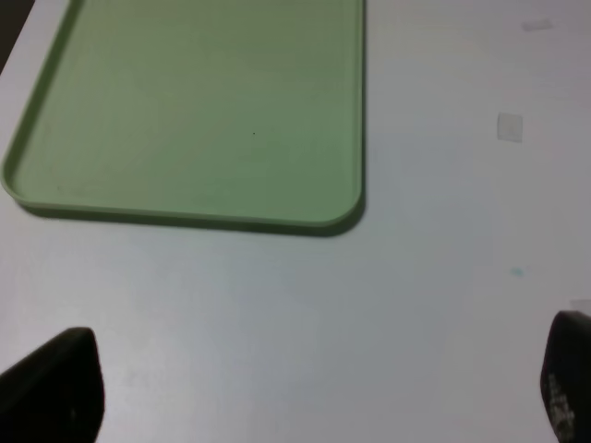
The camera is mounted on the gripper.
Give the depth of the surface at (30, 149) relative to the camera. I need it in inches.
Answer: Looks like 16.8in.
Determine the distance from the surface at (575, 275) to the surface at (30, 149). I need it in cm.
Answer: That's roughly 40.6cm.
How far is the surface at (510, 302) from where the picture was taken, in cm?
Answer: Maybe 38.1cm.
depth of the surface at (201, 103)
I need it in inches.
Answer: Around 18.0in.
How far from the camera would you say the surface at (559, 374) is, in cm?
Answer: The depth is 10.3cm.
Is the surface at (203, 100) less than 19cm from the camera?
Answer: No.
